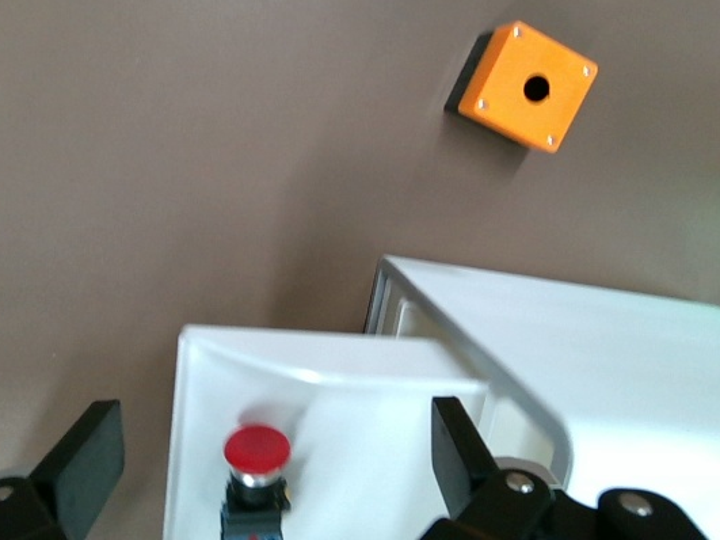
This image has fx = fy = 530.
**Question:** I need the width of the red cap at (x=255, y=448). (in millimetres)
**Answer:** ~37 millimetres.

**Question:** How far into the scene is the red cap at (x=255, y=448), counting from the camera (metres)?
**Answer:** ~0.299 metres.

